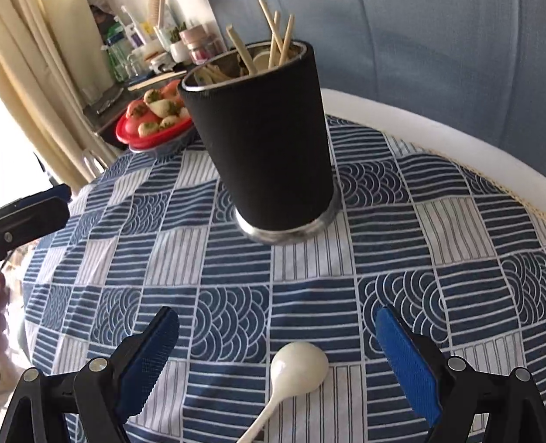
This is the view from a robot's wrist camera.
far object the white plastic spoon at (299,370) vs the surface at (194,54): The surface at (194,54)
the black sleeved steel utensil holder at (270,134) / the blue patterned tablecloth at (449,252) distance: 19 cm
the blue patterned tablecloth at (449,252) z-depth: 21 cm
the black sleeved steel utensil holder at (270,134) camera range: 18 cm
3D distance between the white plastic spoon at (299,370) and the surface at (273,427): 5 cm
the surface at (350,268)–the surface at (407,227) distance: 7 cm
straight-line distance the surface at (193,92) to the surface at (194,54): 51 cm
